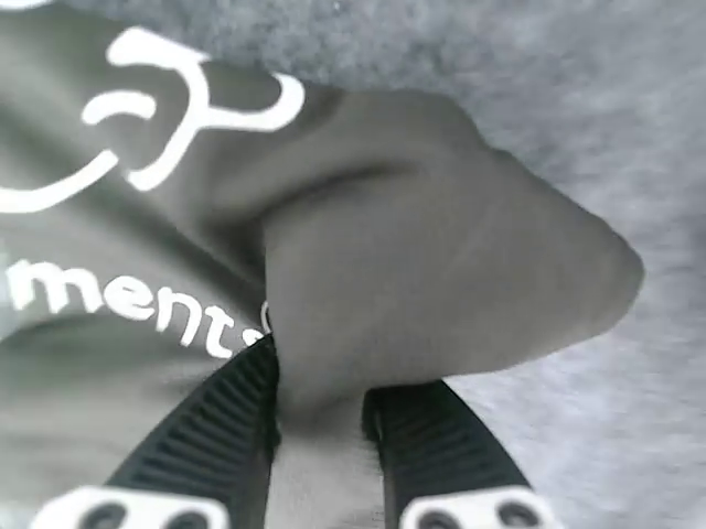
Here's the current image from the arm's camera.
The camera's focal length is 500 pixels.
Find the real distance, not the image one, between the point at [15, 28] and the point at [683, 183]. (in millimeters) Estimated: 160 mm.
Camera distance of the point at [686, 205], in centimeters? It's roughly 13 cm from the lens.
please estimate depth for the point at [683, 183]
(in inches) I'd estimate 5 in.
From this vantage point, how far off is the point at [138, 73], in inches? 4 in or so.
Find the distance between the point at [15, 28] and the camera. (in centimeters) Close to 10 cm.
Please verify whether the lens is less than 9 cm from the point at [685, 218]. no
